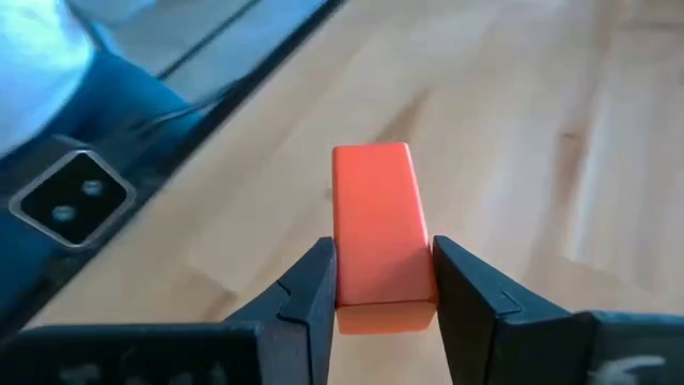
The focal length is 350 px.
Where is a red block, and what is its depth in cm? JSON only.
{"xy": [376, 229], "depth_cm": 10.9}
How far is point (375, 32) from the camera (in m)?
0.30
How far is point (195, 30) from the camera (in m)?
2.08
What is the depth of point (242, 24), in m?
2.02
